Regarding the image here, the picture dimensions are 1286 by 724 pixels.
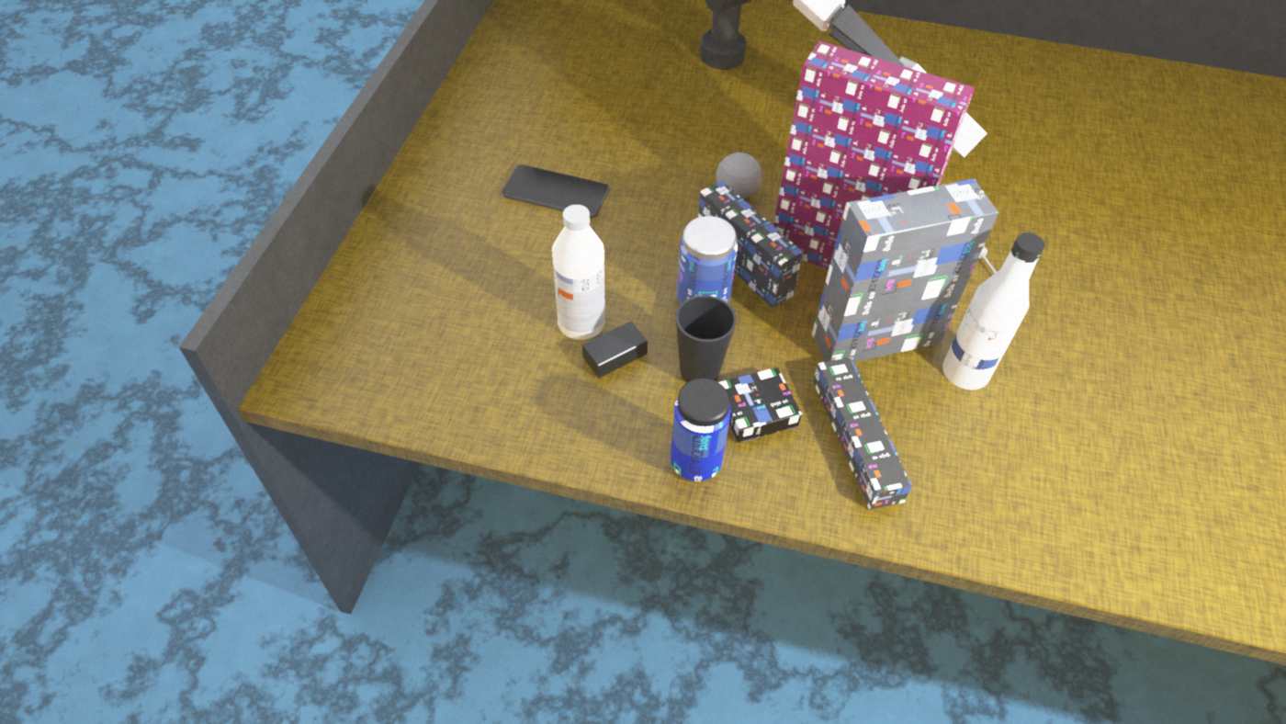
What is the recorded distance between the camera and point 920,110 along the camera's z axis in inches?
40.86

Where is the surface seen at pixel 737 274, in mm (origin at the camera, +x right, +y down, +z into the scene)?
(129, -121, 1271)

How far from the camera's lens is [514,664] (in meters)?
1.562

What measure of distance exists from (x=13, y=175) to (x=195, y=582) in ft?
4.217

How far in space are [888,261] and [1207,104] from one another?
877 millimetres

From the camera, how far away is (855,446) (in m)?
1.063

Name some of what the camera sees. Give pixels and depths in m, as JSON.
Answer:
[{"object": "jar", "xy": [700, 429], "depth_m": 0.986}, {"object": "box", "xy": [761, 405], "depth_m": 1.107}]

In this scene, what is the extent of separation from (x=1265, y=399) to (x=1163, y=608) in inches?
14.06

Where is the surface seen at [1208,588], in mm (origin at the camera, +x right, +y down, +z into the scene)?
(616, 247, 1008)

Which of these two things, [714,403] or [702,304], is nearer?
[714,403]

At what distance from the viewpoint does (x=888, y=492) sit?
1032 millimetres

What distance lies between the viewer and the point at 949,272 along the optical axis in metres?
1.087

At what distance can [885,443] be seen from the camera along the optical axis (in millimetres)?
1066

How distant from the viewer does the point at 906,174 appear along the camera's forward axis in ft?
3.635

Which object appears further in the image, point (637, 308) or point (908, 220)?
point (637, 308)

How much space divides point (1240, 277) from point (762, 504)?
0.787 metres

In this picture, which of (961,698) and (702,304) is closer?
(702,304)

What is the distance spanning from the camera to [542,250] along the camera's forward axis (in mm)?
1293
